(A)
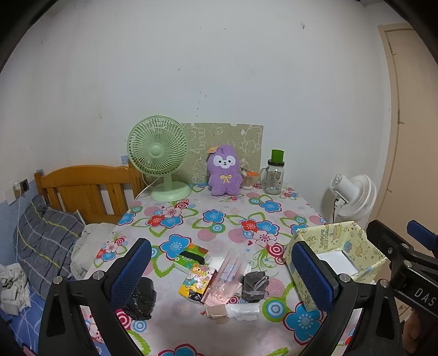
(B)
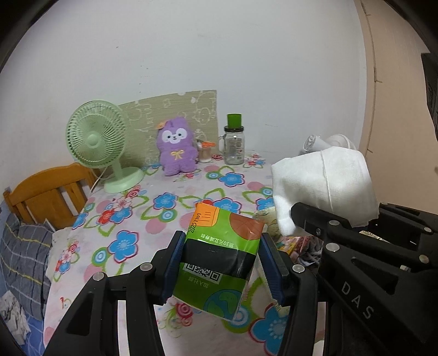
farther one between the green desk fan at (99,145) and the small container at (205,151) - The small container.
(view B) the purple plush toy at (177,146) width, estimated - 139 millimetres.
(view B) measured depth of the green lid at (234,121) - 549 millimetres.
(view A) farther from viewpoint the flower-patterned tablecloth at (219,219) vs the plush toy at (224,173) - The plush toy.
